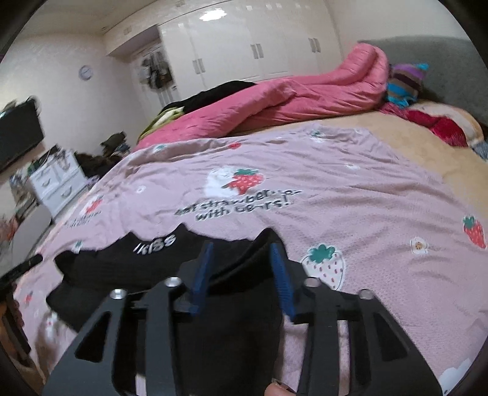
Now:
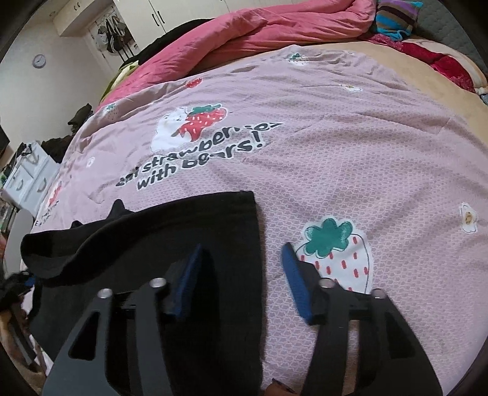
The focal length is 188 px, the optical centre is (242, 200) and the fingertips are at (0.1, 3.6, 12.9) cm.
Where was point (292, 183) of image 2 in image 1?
[304, 226]
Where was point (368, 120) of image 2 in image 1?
[356, 191]
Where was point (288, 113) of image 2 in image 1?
[306, 184]
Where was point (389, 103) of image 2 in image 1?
[375, 177]
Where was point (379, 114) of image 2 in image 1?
[365, 186]
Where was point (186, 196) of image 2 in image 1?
[238, 229]
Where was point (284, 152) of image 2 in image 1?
[301, 209]
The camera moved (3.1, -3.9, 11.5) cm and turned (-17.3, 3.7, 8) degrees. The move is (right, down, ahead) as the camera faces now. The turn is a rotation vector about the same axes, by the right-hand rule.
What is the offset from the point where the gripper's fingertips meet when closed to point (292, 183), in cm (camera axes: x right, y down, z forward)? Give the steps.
Match in image 1: (304, 226)
Lens distortion: too large to triangulate
Depth ≈ 14.9 cm
Right of the camera = (x - centre x) · depth / focal length = (292 - 242) · 14.9 / 188 = 4.0 cm
Down from the camera = (y - centre y) · depth / focal length = (183 - 200) · 14.9 / 188 = -1.3 cm
Offset = (right, down, depth) - fingertips = (4.0, -1.3, 14.9) - (0.1, 3.6, 12.9) = (3.9, -4.9, 2.0) cm
Would closing now pinch that exact spot? no
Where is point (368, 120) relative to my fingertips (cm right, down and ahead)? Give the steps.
Match in image 1: (356, 191)
Lens distortion: too large to triangulate
Depth ≈ 15.4 cm
Right of the camera ≈ 13.5 cm
Down from the camera ≈ -8.6 cm
Offset = (right, down, depth) - fingertips = (13.5, -8.6, 15.4) - (0.1, 3.6, 12.9) = (13.4, -12.2, 2.5) cm
Would closing now pinch that exact spot? no
